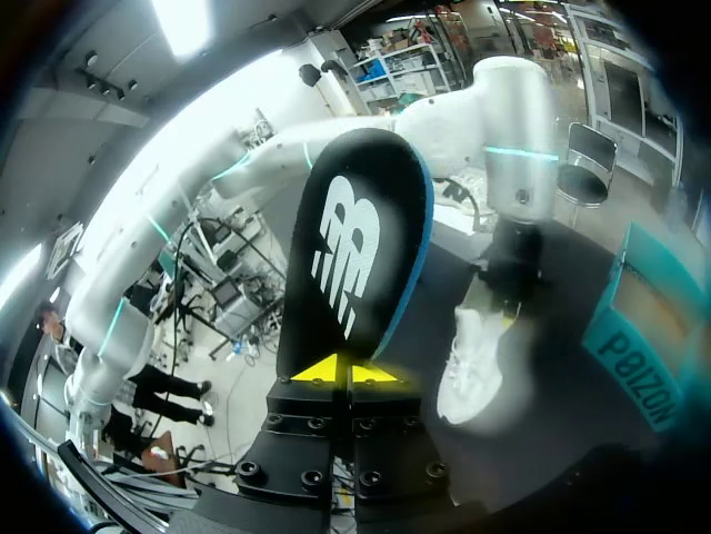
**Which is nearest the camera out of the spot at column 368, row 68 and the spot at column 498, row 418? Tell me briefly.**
I'd say the spot at column 498, row 418.

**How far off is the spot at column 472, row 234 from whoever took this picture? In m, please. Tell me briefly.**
It's about 0.50 m away.

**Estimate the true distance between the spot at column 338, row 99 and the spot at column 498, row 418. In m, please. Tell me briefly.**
~5.36 m

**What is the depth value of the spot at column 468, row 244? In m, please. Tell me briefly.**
It's 0.52 m away.

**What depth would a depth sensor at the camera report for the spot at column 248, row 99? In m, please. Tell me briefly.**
That's 3.13 m.

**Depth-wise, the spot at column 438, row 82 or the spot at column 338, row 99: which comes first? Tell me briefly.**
The spot at column 438, row 82 is in front.

